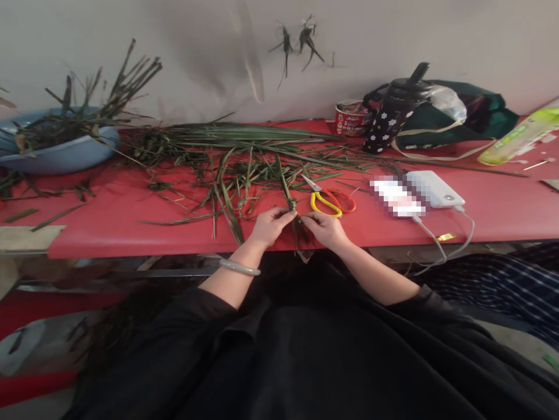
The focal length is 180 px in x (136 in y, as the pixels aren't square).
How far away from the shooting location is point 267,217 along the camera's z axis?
0.350 m

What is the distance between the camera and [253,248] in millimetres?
329

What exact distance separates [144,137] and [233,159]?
0.281 m

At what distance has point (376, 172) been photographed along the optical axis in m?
0.520

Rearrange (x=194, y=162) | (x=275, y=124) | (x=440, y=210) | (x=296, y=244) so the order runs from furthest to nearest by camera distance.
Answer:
(x=275, y=124)
(x=194, y=162)
(x=440, y=210)
(x=296, y=244)

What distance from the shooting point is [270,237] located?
1.099 ft

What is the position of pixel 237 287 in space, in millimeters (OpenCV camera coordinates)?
(-67, 167, 304)

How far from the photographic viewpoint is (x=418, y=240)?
1.221ft

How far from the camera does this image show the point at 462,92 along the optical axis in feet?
1.564

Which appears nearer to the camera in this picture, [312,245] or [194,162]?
[312,245]

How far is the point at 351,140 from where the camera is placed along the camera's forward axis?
62.8 cm

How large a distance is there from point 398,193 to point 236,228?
0.411 meters

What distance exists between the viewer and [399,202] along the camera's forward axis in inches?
17.85

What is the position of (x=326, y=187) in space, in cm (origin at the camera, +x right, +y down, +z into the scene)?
(12.3, -7.6, 47.3)

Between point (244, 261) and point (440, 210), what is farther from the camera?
point (440, 210)

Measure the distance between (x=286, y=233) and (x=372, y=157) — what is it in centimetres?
43.1

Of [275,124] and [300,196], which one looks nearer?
[300,196]

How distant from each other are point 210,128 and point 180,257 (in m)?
0.929

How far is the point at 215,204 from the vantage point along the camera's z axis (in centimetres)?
45.8

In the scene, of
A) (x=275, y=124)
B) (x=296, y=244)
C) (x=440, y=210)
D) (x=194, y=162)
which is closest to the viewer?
(x=296, y=244)

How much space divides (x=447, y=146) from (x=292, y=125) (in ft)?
1.758

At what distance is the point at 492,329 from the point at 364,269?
3.326 ft

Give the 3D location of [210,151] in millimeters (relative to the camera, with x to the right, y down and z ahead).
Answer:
(-211, -241, 575)
